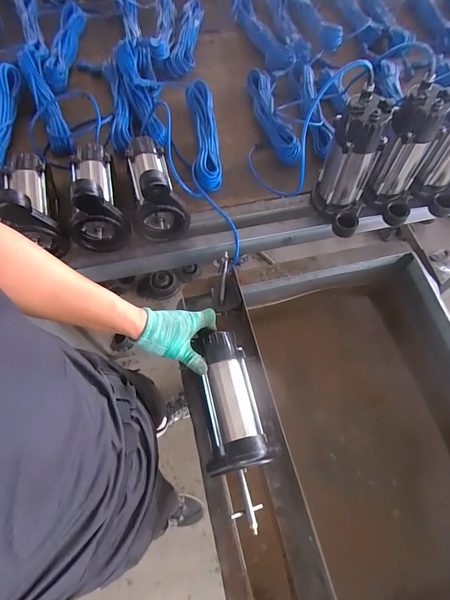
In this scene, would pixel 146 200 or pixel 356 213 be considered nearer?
pixel 146 200

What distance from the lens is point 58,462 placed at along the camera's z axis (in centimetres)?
27.6

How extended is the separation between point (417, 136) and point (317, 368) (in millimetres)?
541

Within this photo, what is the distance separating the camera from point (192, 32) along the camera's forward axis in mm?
1045

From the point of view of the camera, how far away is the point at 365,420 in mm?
741

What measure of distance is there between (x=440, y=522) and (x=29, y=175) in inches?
45.42

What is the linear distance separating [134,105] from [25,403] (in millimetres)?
910

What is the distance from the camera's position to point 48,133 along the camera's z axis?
88.7 centimetres

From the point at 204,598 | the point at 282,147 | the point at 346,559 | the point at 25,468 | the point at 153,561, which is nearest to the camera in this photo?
the point at 25,468

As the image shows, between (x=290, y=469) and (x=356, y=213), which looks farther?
(x=356, y=213)

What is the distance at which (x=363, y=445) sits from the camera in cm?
71.4

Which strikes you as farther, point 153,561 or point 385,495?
point 153,561

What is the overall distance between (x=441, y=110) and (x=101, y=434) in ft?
2.523

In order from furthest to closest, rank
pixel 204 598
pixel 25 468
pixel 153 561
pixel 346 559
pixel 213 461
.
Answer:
1. pixel 153 561
2. pixel 204 598
3. pixel 346 559
4. pixel 213 461
5. pixel 25 468

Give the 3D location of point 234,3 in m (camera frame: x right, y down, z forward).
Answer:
(0.039, -0.960, 1.189)

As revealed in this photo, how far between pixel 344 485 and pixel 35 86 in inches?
51.52

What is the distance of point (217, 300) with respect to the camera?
2.239 feet

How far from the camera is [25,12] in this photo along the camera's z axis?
3.887 feet

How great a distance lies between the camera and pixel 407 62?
1032mm

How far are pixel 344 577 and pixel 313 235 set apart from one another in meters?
0.759

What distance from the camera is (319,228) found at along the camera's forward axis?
791mm

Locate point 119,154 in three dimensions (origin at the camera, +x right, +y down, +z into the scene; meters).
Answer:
(-0.256, -0.353, 0.867)

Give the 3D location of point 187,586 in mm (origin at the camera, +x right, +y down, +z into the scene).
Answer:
(-132, 1009, 1015)
